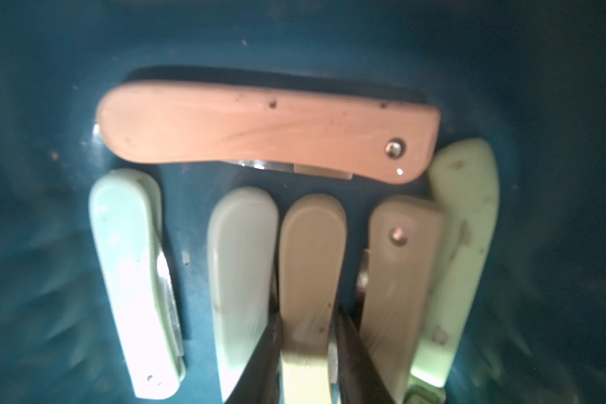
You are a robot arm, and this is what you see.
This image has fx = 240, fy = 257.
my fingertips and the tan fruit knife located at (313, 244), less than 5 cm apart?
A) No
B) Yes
B
